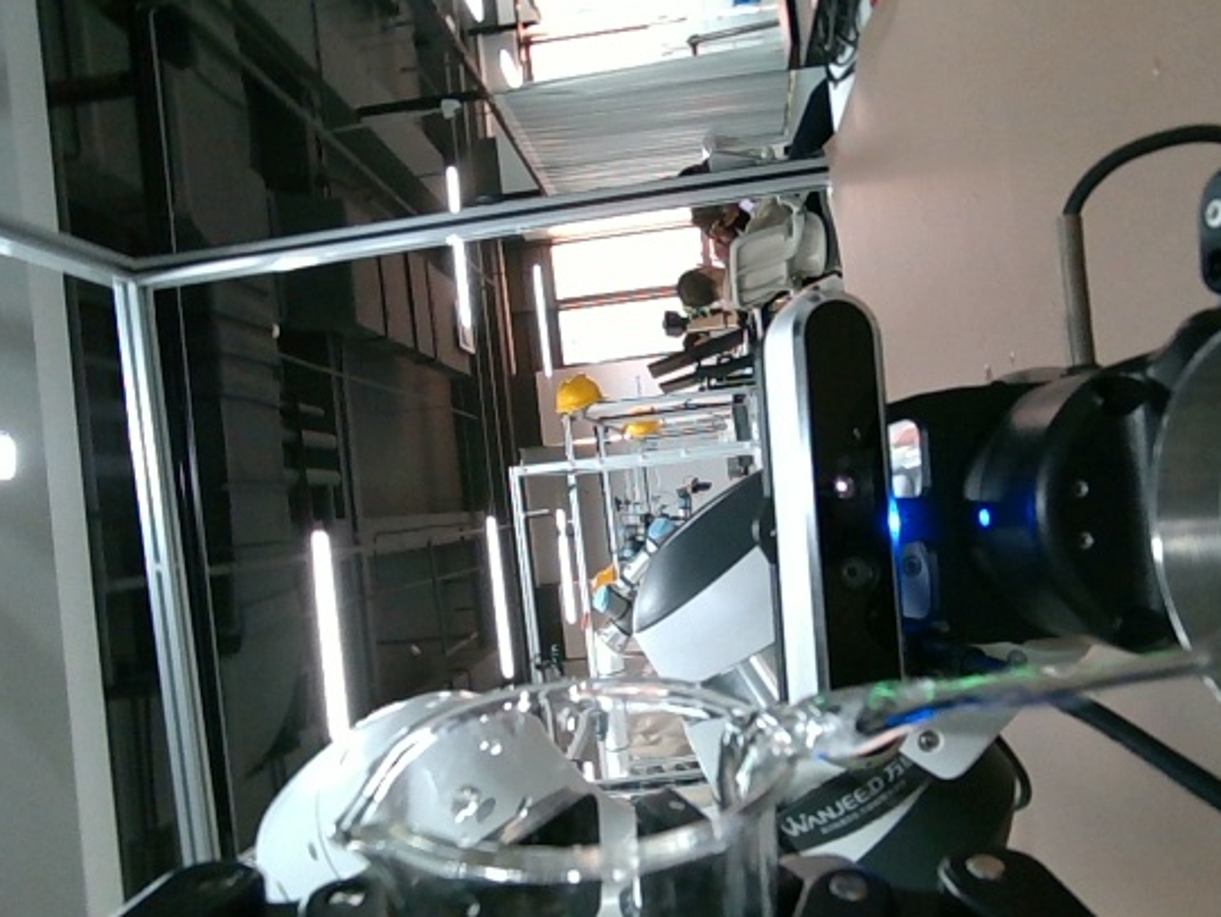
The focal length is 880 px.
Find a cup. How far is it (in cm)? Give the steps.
Pixel: (582, 875)
Edges: (357, 850), (776, 850)
Apparent size = 776 - 357 = 419 px
Physical size ≈ 5.3 cm
Distance = focal length * physical size / apparent size = 880 * 5.3 / 419 = 11.1 cm
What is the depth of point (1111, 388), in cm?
16.3
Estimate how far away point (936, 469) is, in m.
0.198
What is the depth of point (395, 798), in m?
0.116
